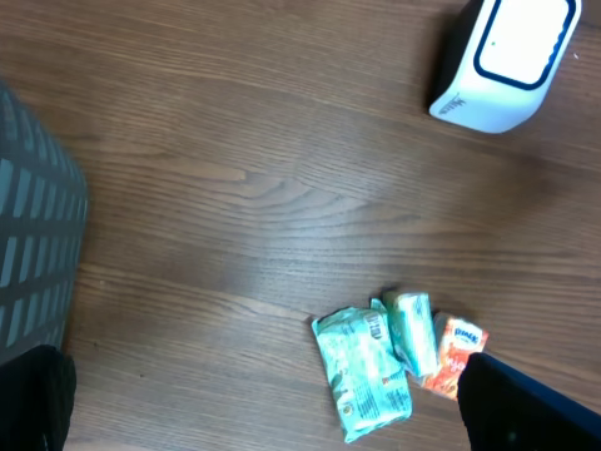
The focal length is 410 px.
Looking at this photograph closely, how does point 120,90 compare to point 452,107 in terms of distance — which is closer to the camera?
point 120,90

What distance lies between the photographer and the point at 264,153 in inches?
16.13

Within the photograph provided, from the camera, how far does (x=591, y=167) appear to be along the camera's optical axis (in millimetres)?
482

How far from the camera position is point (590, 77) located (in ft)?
1.593

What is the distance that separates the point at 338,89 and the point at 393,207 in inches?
5.32

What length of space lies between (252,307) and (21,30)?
35.1 cm

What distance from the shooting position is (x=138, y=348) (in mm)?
378

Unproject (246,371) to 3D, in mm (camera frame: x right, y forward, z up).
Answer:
(-55, 398, -144)

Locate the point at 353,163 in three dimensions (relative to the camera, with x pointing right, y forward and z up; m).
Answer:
(0.054, 0.428, 0.064)

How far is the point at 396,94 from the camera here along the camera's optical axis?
0.440 m

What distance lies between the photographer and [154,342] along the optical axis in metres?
0.381

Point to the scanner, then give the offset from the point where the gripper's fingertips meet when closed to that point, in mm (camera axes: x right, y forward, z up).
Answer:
(501, 63), offset (191, 291, 182)

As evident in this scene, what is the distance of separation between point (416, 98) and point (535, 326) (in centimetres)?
27.7

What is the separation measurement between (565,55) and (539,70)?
0.419 ft

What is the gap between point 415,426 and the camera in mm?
430

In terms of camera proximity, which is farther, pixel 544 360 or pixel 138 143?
pixel 544 360

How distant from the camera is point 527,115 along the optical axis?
40.3cm
